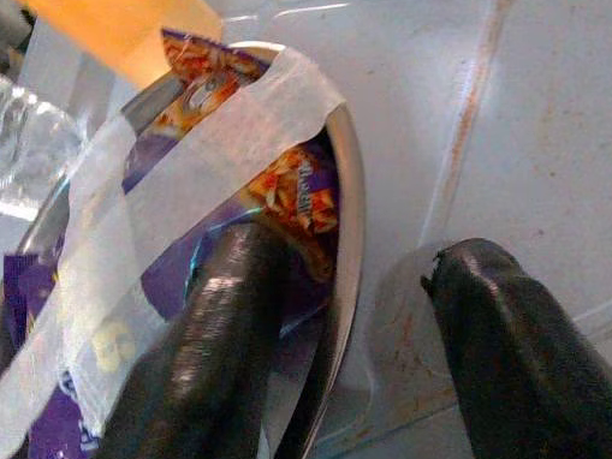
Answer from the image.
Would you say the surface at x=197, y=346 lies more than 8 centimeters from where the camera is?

No

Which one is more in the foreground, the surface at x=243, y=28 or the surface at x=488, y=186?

The surface at x=488, y=186

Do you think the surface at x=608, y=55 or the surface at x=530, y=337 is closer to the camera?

The surface at x=530, y=337

